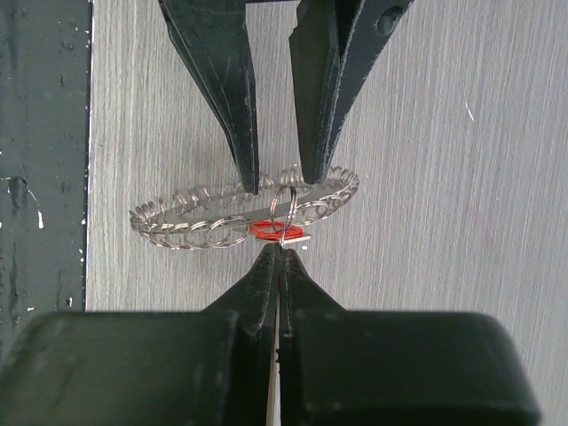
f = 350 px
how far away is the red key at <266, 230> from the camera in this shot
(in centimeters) about 16 centimeters
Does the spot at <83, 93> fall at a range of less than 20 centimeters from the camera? no
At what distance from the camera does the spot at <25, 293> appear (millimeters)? about 266 millimeters
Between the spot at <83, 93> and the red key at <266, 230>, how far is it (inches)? about 8 inches
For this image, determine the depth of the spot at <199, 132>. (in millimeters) about 291 millimeters
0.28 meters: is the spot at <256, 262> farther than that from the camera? no
